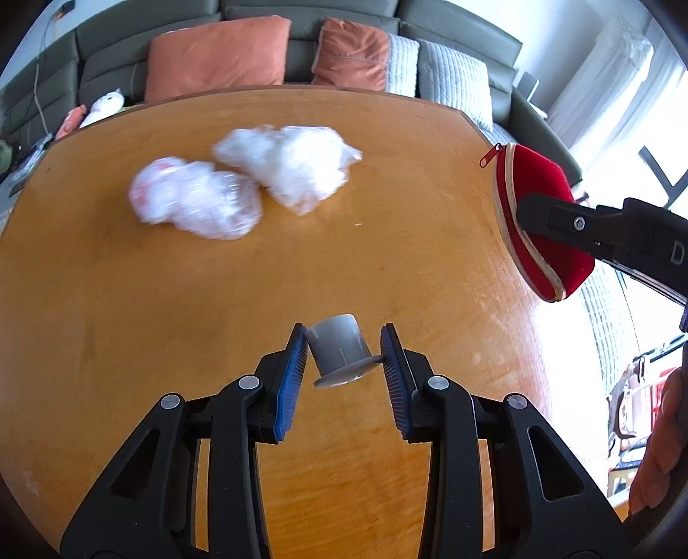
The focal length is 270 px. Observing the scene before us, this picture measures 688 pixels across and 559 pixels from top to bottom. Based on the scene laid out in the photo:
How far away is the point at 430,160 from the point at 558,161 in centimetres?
116.4

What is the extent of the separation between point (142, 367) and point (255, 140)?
176mm

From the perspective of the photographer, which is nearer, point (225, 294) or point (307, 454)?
point (307, 454)

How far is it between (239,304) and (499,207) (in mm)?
159

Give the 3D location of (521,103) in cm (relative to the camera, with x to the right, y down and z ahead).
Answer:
(97.1, -94.2, 99.6)

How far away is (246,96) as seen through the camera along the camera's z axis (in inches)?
11.00

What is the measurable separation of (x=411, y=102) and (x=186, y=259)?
39.3 cm

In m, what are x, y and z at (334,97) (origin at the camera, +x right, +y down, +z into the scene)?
(-0.015, -0.243, 0.308)

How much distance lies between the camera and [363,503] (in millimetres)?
116

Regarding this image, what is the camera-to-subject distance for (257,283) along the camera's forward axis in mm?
170

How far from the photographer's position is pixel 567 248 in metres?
0.085

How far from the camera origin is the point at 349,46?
2.300ft

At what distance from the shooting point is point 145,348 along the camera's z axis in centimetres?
13.2

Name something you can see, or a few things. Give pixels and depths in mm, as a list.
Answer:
- red pouch (539, 172): 104 mm
- small grey plastic cup (340, 351): 104 mm
- pinkish wad (198, 196): 143 mm
- wooden table (409, 267): 200 mm
- whiter wad (297, 164): 172 mm

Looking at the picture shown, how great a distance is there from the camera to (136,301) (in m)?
0.143

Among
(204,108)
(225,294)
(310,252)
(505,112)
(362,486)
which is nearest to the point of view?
(362,486)

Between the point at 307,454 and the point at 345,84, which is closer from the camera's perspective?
the point at 307,454

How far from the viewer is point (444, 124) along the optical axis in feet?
1.115
